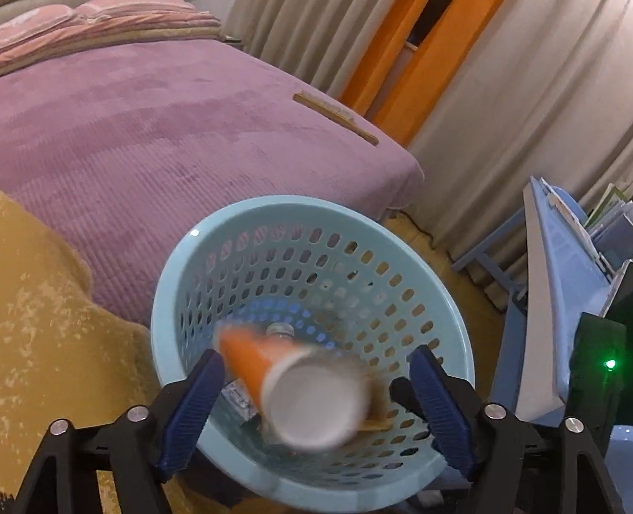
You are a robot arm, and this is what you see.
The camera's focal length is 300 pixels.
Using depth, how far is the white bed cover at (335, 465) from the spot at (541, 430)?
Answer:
no white bed cover in this image
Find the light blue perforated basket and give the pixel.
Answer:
(182, 293)
